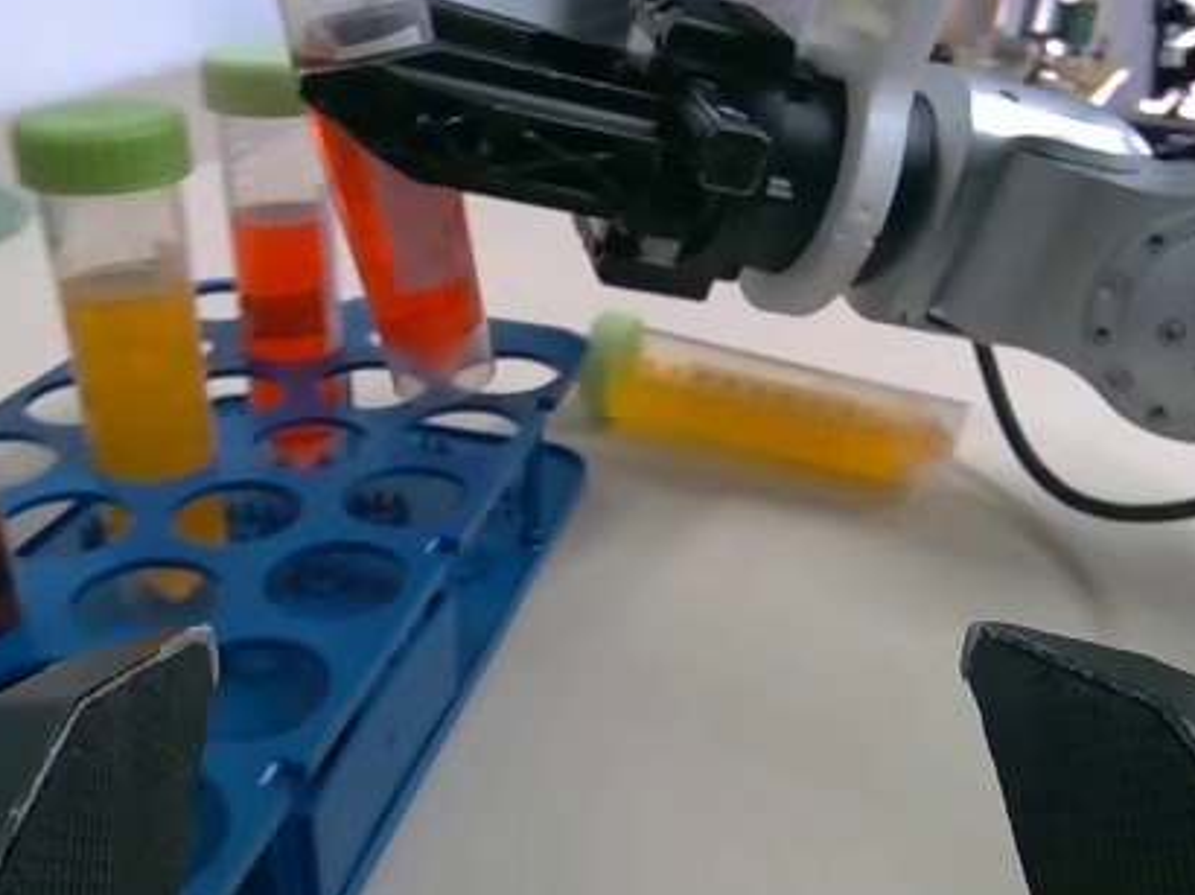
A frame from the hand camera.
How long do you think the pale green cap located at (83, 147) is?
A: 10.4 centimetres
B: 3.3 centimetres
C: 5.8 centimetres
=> B
